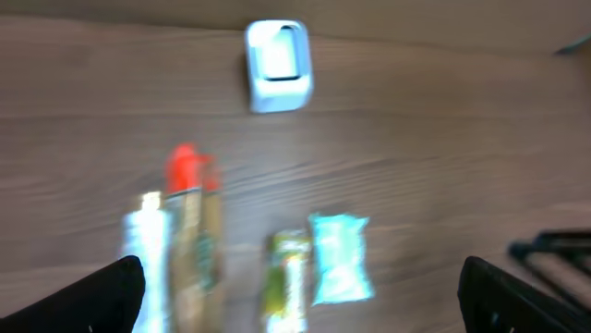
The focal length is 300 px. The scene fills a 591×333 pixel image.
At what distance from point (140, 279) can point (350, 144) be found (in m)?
0.473

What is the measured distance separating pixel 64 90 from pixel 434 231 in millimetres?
640

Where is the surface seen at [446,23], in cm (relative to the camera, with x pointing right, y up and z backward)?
(29.9, 28.7, -59.4)

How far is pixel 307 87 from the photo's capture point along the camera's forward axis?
1.570 feet

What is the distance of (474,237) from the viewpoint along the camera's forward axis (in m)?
0.549

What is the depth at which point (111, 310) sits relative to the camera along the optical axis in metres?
0.080

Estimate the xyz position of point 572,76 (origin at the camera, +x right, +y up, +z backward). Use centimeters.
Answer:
(70.3, 23.2, -75.8)

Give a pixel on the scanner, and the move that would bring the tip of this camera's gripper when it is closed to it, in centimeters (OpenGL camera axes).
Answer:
(277,54), offset (-2.9, 20.8, -36.6)

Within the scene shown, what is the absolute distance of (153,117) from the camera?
0.463 meters

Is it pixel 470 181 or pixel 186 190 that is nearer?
pixel 186 190

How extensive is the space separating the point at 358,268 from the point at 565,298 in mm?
262

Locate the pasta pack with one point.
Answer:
[192, 231]

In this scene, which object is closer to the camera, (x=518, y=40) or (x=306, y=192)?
(x=306, y=192)

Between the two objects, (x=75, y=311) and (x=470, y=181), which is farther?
(x=470, y=181)

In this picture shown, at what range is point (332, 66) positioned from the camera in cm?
57.6

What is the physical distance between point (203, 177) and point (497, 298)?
0.370 meters

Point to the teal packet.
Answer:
(341, 259)

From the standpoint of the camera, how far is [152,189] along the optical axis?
434 mm

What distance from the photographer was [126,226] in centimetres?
41.2

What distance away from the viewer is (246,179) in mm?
472
